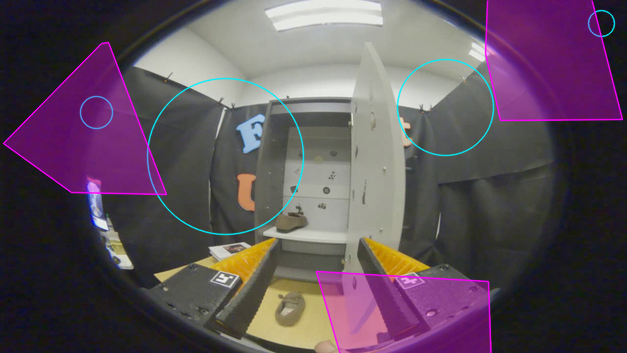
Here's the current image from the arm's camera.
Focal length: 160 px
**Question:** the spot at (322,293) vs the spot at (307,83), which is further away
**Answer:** The spot at (307,83) is the farther one.

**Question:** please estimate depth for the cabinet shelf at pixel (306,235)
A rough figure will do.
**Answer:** Depth: 23 inches.

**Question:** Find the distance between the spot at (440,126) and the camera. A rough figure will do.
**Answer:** It's about 33 inches away.

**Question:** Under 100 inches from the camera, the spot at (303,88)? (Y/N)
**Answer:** Y

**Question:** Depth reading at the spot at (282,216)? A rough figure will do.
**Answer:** 23 inches or so.

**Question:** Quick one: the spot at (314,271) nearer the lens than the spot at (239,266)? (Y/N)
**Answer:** N

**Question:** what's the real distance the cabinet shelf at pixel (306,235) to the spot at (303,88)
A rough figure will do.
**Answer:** My estimate is 63 inches.

